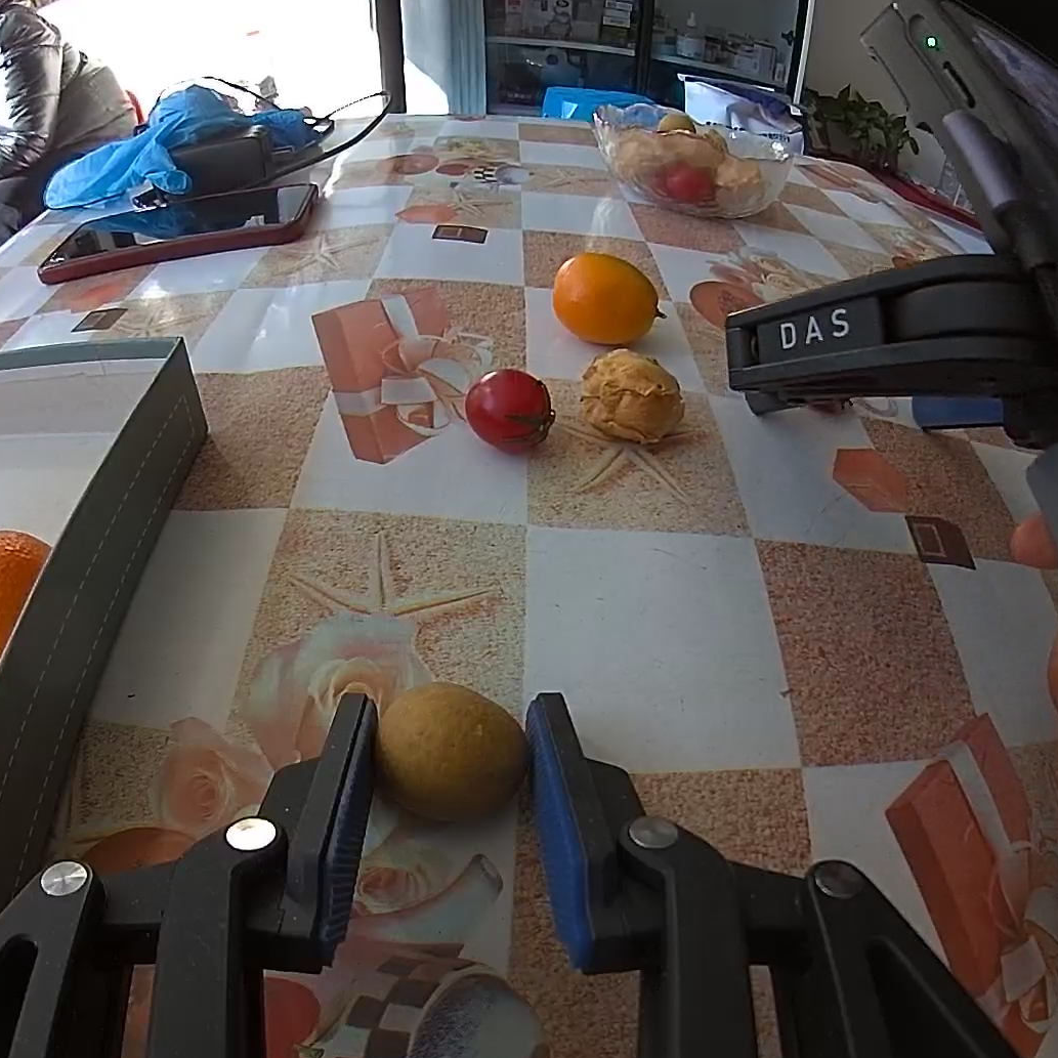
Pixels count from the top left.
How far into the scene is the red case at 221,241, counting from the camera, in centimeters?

It's roughly 27.7 cm from the lens.

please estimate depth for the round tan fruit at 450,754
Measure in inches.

About 4.1 in.

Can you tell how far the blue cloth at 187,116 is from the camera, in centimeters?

Maybe 30.6 cm.

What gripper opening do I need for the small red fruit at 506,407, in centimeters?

Roughly 2.5 cm.

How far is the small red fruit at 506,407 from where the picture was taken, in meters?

About 0.166 m from the camera.

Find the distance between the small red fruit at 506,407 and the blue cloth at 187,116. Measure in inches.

Estimated: 13.2 in.

